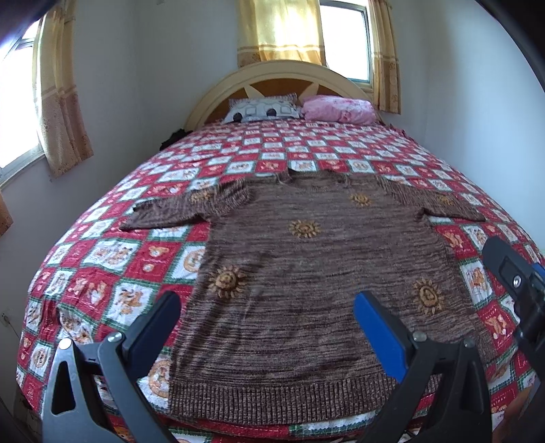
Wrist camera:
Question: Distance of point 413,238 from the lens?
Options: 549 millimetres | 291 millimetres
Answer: 291 millimetres

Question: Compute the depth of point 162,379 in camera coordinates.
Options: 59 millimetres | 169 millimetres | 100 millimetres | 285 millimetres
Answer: 169 millimetres

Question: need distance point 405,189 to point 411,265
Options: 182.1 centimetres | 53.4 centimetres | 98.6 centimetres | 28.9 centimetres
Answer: 28.9 centimetres

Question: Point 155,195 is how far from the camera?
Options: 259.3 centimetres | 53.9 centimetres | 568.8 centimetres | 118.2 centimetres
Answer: 53.9 centimetres

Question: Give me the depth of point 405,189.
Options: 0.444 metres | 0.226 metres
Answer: 0.444 metres

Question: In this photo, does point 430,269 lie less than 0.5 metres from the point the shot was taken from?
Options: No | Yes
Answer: Yes

